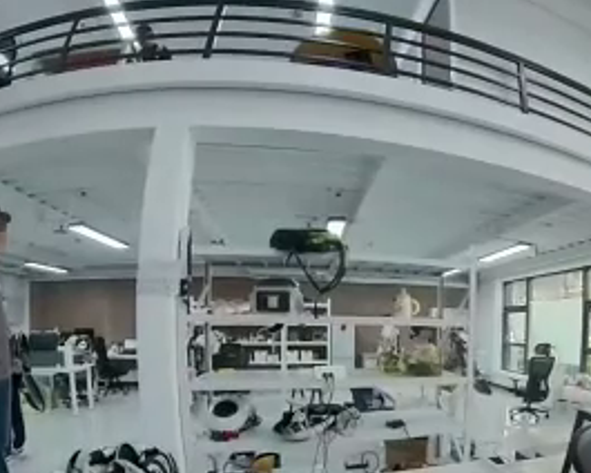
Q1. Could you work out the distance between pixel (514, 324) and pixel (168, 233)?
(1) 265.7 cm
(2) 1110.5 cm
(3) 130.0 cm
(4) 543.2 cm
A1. 4

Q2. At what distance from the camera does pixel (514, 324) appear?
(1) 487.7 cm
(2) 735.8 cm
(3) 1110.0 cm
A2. 1

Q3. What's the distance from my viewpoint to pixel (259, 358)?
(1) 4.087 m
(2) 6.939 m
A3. 2

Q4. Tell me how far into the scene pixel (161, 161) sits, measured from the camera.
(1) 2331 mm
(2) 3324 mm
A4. 1

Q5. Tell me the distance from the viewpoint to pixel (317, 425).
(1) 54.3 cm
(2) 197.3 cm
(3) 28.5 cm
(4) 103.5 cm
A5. 2

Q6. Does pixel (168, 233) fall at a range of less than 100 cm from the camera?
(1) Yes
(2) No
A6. 2

